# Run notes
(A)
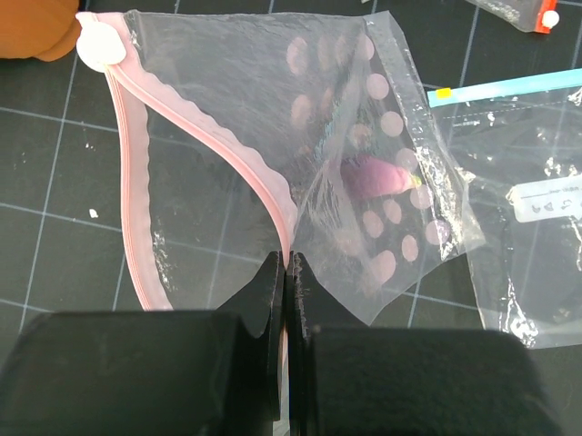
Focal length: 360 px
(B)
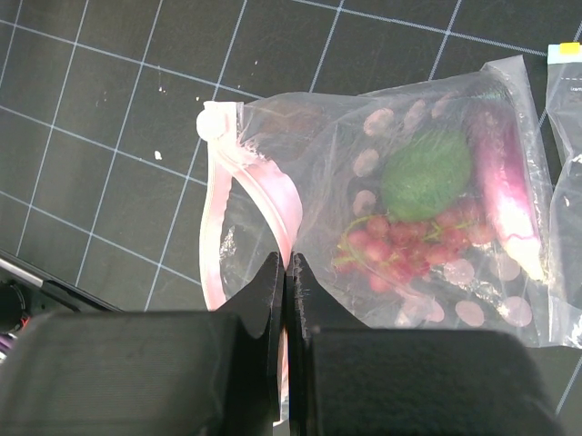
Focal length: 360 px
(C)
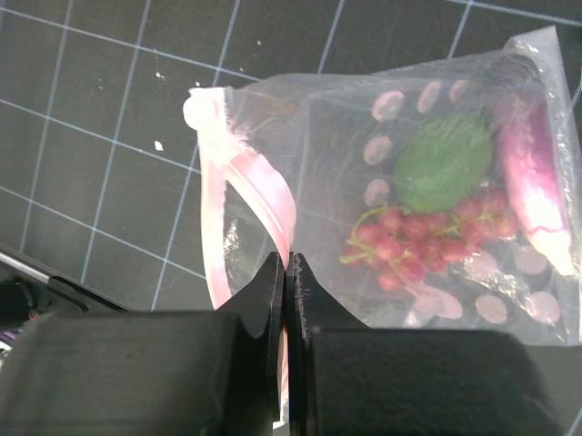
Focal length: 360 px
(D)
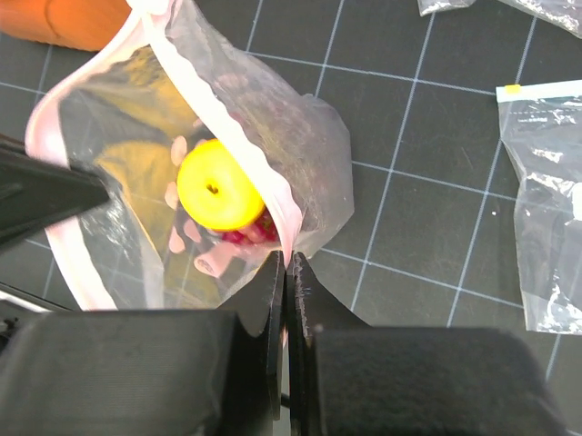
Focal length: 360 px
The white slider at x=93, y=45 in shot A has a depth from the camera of 0.14 meters.
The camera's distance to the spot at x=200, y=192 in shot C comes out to 0.38 meters.
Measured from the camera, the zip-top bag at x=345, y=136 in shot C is 0.35 meters away.
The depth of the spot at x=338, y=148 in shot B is 0.36 meters.
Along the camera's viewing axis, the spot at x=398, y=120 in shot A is 0.37 meters out.
